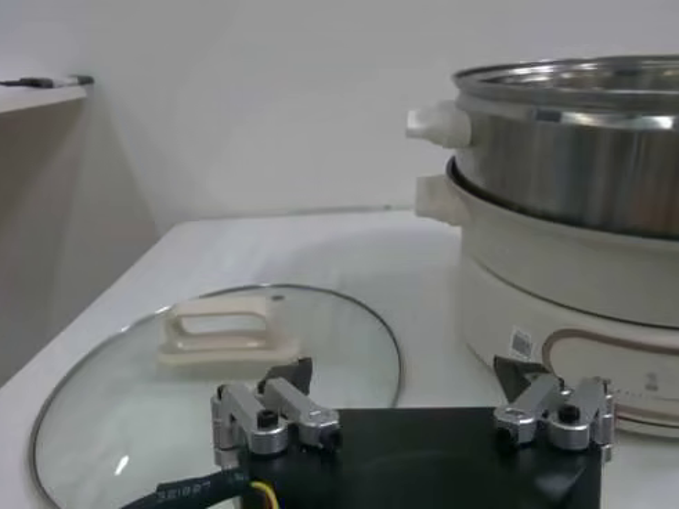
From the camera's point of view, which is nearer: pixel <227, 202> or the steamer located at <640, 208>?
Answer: steamer located at <640, 208>
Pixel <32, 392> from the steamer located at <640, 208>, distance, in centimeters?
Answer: 47.1
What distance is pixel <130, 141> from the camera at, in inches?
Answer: 27.7
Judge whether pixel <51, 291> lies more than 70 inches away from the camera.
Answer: No.
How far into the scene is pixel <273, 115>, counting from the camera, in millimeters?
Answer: 669
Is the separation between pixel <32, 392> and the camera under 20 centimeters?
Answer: No.
